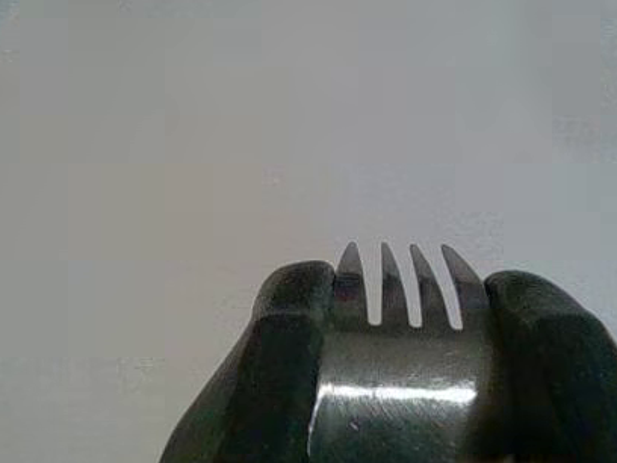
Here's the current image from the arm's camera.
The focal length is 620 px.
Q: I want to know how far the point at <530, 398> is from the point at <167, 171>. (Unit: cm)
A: Somewhere around 22 cm.
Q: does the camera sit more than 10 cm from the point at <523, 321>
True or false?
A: False
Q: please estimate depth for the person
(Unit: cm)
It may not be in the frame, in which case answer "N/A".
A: N/A
